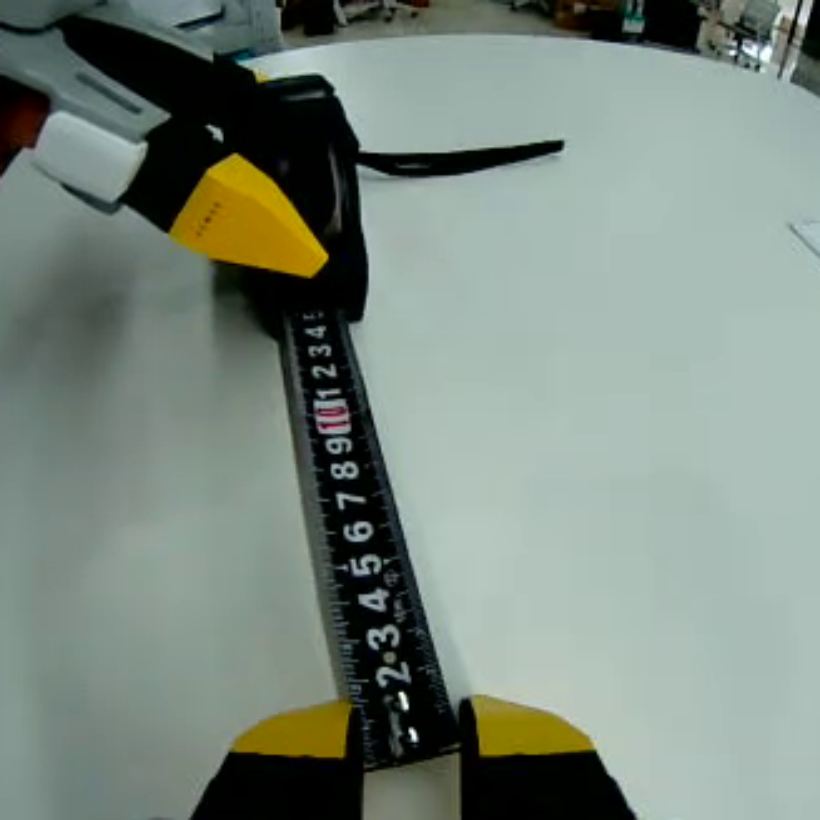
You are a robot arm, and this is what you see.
<question>Please report the distance between the lens and the tape measure at [384, 653]. Give it in cm. Digits only.</question>
<answer>11.7</answer>
<question>What would you say the width of the tape measure at [384, 653] is (cm)? Digits only.</question>
<answer>2.3</answer>
